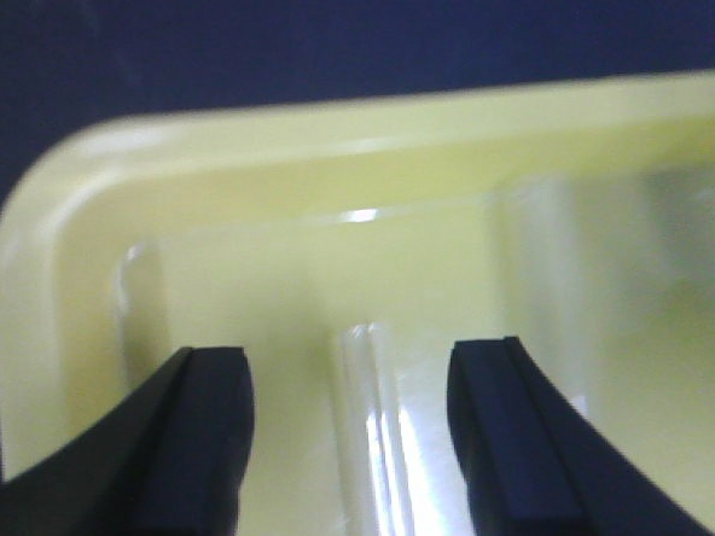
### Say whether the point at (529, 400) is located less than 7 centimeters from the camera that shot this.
no

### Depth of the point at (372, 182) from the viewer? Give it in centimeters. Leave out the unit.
18.4

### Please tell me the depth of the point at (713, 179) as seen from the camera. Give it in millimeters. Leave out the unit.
242

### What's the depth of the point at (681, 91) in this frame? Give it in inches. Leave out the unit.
8.2

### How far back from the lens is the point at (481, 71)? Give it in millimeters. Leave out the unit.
223

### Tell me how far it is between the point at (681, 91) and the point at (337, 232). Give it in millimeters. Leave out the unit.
130

